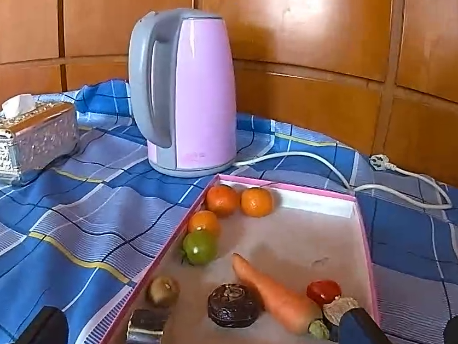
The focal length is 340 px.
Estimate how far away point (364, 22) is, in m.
0.486
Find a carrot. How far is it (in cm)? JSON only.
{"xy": [291, 308], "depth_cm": 24.5}
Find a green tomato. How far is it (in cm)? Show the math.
Location: (200, 246)
Endpoints: (182, 247), (216, 247)
Size in pixels = 216 - 182 = 34 px
Real size: about 3.3 cm
Distance from the camera = focal length * real size / size in pixels = 340 * 3.3 / 34 = 33.0 cm
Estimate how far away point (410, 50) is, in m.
0.472
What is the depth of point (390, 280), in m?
0.319
